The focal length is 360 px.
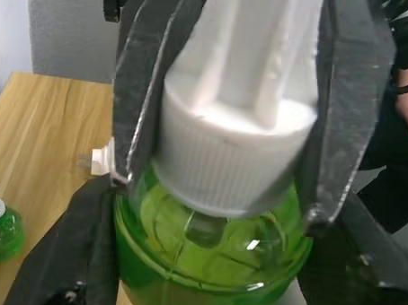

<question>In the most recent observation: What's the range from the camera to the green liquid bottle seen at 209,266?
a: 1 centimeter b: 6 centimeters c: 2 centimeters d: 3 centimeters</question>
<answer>b</answer>
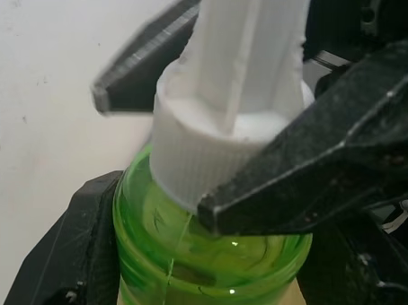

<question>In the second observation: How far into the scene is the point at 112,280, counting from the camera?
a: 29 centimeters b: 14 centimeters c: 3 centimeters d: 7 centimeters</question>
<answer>d</answer>
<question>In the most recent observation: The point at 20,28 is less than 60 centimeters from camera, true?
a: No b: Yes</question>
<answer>b</answer>
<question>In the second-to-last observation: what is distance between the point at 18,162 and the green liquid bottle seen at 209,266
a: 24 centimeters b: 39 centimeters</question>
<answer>b</answer>
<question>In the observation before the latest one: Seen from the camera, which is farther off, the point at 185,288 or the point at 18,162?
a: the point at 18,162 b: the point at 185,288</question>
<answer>a</answer>
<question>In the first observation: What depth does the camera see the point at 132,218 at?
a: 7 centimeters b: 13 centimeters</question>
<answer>a</answer>
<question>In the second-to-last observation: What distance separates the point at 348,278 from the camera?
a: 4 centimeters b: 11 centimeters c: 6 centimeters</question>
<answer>c</answer>
